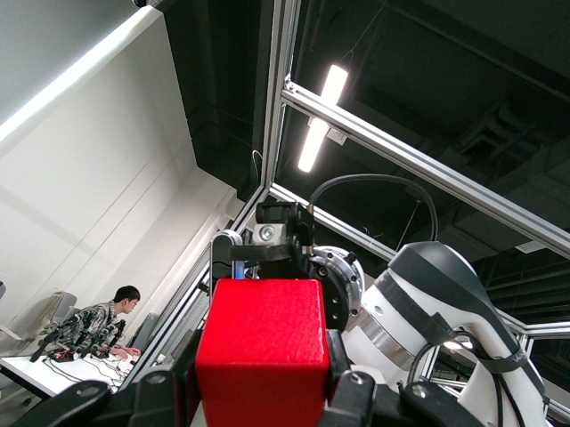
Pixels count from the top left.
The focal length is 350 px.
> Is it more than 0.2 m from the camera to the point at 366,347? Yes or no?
Yes
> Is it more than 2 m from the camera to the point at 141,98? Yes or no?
Yes
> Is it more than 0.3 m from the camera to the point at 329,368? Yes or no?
No
